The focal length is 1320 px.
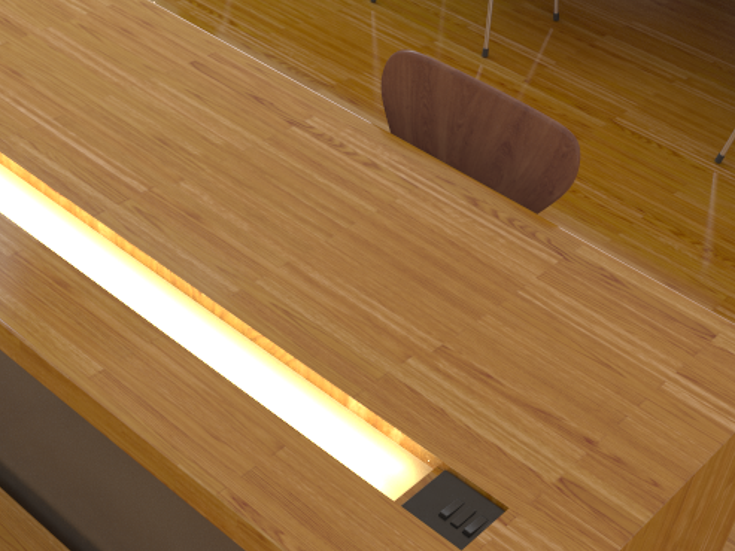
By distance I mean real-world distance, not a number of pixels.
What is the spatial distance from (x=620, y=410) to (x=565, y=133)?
20.7 inches

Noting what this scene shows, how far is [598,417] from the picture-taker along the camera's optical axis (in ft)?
5.51

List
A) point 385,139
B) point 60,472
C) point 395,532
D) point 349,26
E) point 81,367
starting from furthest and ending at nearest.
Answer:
1. point 349,26
2. point 385,139
3. point 60,472
4. point 81,367
5. point 395,532

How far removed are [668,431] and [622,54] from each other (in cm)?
231

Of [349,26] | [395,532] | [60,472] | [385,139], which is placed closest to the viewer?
[395,532]

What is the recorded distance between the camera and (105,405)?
5.18 ft

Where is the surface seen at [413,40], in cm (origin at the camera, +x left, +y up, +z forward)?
(-13, 66, 371)

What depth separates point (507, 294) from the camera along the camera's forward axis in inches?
73.0

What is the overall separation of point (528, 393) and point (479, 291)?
206 millimetres

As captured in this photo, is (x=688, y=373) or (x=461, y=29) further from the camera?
(x=461, y=29)

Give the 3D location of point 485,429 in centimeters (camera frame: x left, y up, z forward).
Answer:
(-14, -19, 163)

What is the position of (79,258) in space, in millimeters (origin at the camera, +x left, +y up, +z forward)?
(401, 24, 1826)

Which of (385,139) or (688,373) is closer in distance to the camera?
(688,373)

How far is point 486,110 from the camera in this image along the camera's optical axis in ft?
7.03

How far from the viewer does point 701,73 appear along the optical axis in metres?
3.77

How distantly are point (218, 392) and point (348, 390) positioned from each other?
16 cm

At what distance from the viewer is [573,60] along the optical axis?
3.74 m

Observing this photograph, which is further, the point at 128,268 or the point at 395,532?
the point at 128,268

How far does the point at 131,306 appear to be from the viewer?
176 cm

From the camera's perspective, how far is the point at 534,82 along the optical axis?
3.61m

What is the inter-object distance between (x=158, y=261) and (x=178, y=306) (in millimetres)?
77

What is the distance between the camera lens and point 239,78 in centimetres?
223

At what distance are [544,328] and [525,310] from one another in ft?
0.14
